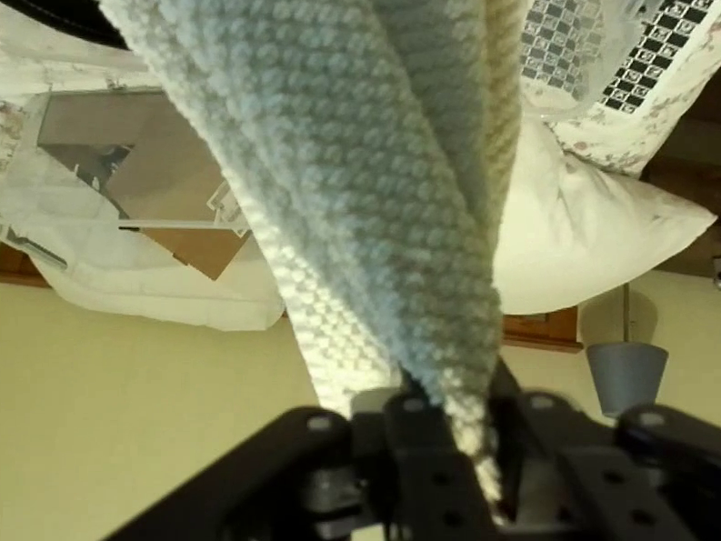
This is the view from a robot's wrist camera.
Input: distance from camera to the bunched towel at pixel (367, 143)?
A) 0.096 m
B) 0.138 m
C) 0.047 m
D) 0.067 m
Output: B) 0.138 m
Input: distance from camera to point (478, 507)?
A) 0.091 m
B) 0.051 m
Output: A) 0.091 m
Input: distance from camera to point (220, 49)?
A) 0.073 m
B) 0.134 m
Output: B) 0.134 m
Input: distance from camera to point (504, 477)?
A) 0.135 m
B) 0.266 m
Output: A) 0.135 m
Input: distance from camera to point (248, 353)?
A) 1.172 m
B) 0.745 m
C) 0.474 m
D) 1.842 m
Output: D) 1.842 m
